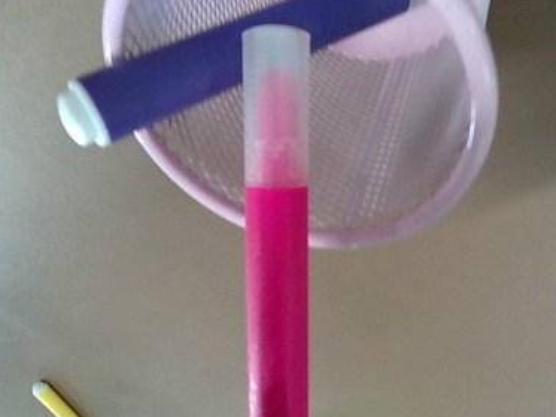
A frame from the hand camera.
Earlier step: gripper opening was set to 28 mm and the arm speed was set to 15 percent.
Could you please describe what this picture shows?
A bright pink pen with a clear cap and a dark purple pen with a pale end appear over a light pink mesh basket on a brownish-grey surface, with part of a yellow pen in the lower left corner.
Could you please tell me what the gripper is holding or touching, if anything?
The gripper's fingers aren't visible, so I can't tell whether it is holding or touching anything.
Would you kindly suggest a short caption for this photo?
Colourful pens and a pink mesh basket.
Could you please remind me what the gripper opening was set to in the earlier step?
The gripper opening was set to 28 mm.
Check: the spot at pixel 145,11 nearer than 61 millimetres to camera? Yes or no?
no
